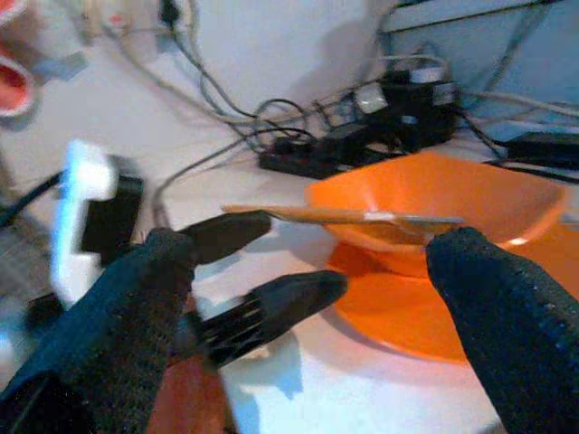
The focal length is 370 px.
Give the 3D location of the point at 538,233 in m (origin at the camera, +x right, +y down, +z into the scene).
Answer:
(0.158, 0.014, 0.224)

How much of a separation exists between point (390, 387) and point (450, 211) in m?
0.183

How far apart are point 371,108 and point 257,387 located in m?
0.531

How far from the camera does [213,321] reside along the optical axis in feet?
0.554

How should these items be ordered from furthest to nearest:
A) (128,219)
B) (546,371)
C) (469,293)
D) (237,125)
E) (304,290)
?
(237,125) > (304,290) > (128,219) > (469,293) > (546,371)

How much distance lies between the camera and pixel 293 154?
0.619m

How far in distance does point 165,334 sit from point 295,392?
6.63 inches

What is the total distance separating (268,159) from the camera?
2.142 ft

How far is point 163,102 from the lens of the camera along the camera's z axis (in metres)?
0.677

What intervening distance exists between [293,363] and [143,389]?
0.189 m

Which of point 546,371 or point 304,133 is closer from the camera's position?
point 546,371

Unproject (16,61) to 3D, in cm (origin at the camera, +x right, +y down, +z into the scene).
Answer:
(-43.1, -24.0, 58.3)

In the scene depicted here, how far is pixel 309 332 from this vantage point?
10.46 inches

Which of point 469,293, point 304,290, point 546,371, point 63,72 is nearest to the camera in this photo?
point 546,371

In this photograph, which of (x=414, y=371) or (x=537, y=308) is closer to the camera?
(x=537, y=308)

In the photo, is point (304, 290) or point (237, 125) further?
point (237, 125)

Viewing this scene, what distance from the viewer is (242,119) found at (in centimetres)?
73.6

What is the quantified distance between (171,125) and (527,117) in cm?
59.9

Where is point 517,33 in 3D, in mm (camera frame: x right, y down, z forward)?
(325, -250, 503)

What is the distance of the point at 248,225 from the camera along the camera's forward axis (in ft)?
0.798

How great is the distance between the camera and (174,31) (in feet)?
2.060

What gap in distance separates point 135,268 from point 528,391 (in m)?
0.079

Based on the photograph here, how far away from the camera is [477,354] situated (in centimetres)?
8.0
